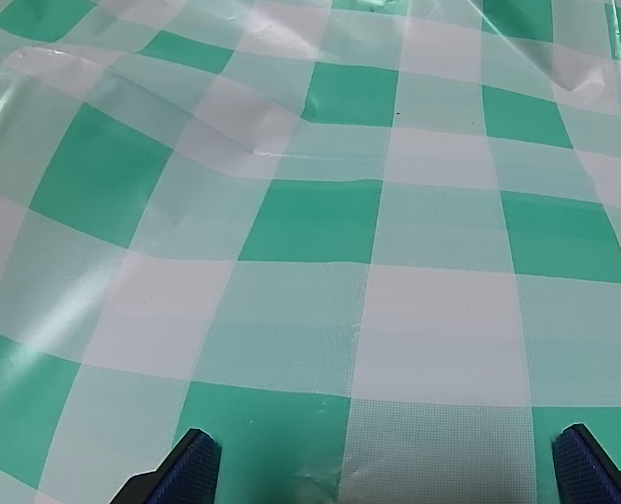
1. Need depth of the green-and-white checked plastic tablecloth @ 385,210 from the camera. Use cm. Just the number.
17
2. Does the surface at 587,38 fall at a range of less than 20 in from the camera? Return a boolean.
True
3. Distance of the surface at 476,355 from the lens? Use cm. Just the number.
11
